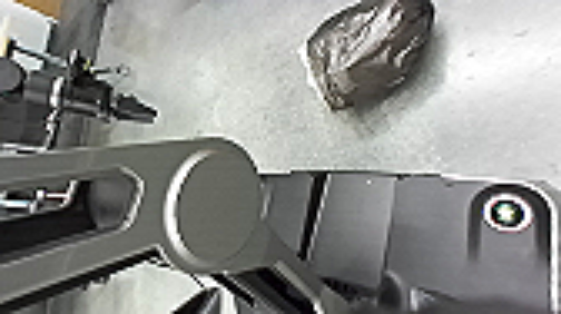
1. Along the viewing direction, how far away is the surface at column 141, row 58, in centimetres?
About 221.8 cm.
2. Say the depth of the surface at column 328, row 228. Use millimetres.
About 682 mm.
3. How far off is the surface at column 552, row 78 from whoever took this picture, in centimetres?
About 67.7 cm.
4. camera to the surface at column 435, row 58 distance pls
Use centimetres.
About 84.2 cm.
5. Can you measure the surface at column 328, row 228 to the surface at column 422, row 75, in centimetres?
About 52.3 cm.
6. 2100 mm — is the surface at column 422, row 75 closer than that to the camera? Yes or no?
Yes.
